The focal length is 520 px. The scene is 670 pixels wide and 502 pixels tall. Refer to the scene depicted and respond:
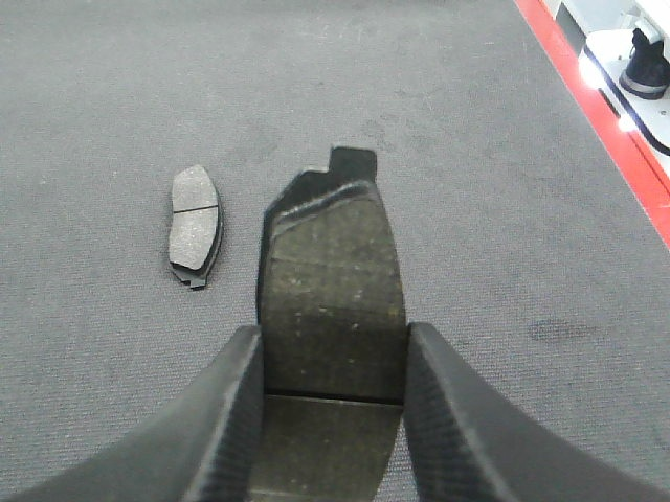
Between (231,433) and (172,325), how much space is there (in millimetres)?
274

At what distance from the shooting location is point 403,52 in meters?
0.547

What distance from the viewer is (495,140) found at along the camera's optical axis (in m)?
0.459

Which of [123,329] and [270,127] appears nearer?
[123,329]

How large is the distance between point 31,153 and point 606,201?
47.6cm

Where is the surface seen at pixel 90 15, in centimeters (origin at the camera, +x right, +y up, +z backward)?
(-27.1, 24.4, -57.9)

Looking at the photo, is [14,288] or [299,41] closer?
[14,288]

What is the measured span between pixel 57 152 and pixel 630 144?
497mm

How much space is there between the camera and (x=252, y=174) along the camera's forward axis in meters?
0.431

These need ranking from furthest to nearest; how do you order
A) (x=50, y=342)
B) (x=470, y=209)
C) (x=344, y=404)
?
(x=470, y=209) → (x=50, y=342) → (x=344, y=404)

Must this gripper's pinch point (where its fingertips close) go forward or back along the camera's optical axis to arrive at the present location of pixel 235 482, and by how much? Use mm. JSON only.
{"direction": "back", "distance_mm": 31}

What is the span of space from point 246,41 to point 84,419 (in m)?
0.409

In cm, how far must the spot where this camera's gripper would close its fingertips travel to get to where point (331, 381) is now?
0.9

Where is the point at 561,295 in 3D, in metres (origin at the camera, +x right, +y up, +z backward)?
(0.155, -0.042, -0.356)

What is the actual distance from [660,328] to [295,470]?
30.4 centimetres

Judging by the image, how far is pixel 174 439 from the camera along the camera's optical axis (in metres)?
0.072

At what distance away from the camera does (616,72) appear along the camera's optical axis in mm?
772

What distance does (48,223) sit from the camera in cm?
39.6

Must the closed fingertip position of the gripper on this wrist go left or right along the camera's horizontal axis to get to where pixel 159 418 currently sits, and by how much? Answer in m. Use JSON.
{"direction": "left", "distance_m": 0.026}

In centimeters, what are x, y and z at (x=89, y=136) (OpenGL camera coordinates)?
(-21.6, 8.6, -45.9)

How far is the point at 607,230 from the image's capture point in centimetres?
39.3

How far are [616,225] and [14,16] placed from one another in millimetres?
643

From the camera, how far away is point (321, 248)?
0.130 metres

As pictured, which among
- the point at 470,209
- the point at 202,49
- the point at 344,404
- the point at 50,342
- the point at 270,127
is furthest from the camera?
the point at 202,49

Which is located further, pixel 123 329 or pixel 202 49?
pixel 202 49

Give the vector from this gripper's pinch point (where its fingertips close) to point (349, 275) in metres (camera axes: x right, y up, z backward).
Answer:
(0.004, 0.020, -0.007)

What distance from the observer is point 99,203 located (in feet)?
1.341
